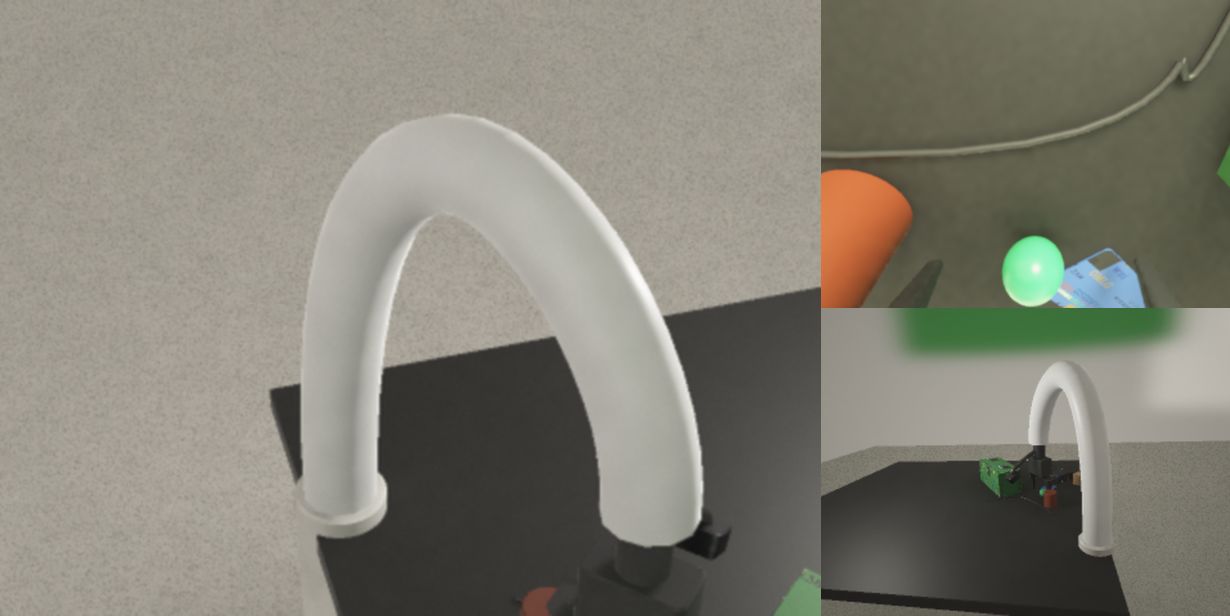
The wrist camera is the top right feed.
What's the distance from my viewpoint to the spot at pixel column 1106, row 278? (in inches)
about 5.9in
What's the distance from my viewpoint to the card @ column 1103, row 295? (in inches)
about 6.3in
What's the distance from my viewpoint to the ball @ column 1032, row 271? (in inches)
about 4.5in
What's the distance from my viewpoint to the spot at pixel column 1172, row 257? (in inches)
about 5.4in
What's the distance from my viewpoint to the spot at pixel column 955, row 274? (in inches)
about 6.2in
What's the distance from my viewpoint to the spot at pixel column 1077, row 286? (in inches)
about 6.1in
